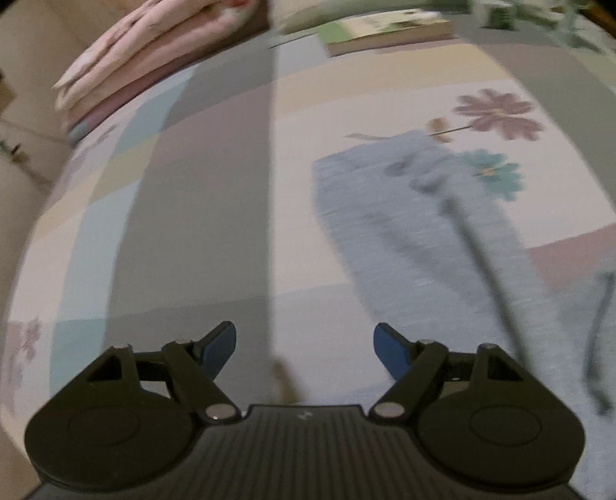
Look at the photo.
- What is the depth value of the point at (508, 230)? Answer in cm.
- Roughly 19.5cm
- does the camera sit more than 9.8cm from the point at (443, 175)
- Yes
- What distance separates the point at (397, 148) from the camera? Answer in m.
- Roughly 0.263m
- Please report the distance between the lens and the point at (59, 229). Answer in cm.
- Roughly 48.8cm
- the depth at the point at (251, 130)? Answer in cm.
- Roughly 35.2cm
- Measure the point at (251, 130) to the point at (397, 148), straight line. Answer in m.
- Roughly 0.196m
